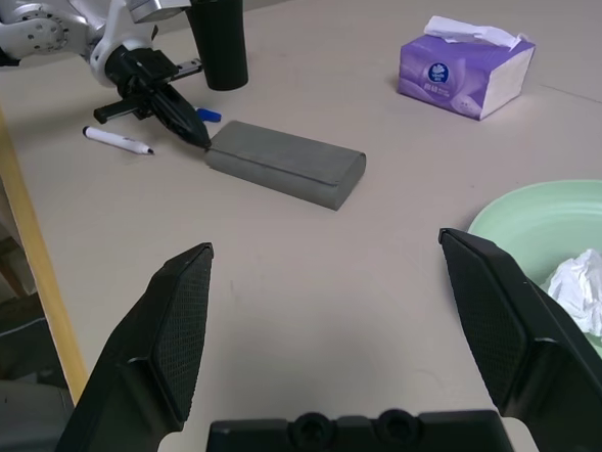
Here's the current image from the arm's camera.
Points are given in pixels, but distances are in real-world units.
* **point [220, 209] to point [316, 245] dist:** 10 cm
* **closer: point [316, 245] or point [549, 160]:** point [316, 245]
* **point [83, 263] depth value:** 33 cm
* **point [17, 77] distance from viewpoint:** 69 cm
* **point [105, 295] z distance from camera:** 31 cm
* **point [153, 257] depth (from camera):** 33 cm
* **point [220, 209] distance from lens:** 38 cm
